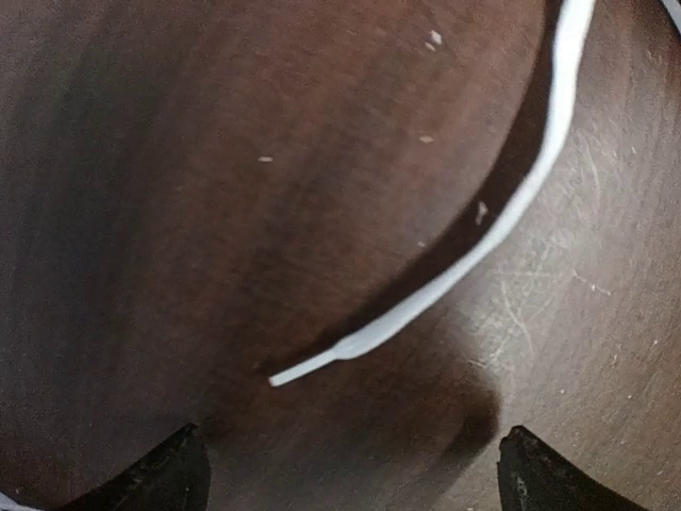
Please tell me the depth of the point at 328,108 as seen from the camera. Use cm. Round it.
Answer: 8 cm from the camera.
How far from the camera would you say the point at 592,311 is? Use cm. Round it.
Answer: 9 cm or so.
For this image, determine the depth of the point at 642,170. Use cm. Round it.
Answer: Roughly 9 cm from the viewpoint.
